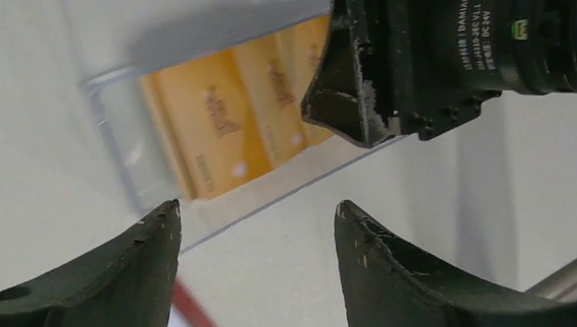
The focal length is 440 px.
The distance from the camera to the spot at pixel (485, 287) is 3.1 in.
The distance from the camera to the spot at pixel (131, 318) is 3.6 in.
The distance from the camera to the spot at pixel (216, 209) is 11.8 in.
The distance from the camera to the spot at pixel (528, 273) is 20.1 in.
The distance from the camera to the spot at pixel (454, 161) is 16.3 in.
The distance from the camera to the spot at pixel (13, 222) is 9.3 in.
